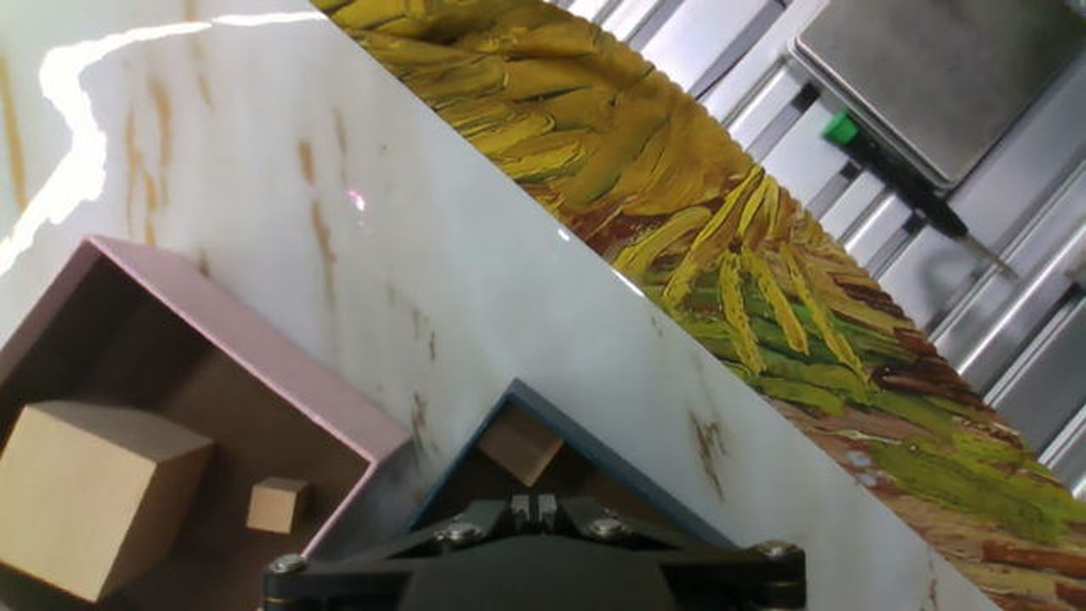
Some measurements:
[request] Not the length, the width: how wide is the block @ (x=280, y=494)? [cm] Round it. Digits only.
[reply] 2
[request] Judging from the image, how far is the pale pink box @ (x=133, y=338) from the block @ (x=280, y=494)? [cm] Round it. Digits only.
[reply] 11
